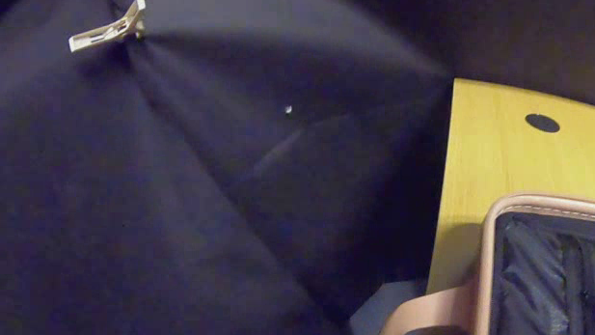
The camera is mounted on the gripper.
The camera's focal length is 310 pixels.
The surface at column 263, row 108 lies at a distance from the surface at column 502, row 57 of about 0.39 m.
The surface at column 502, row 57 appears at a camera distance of 0.41 m.
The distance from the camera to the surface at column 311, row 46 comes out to 0.46 m.
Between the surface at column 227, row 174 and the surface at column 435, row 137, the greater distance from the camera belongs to the surface at column 435, row 137.
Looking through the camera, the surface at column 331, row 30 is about 0.45 m away.
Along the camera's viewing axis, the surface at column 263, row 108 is 0.47 m out.
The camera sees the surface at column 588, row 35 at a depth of 0.26 m.
